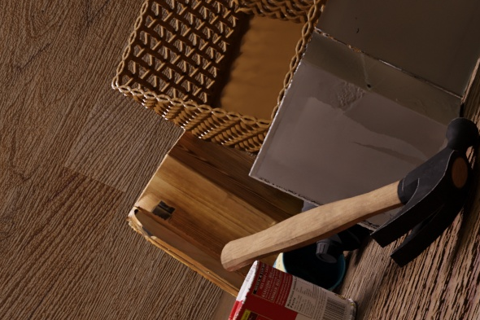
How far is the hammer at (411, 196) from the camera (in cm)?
69.7
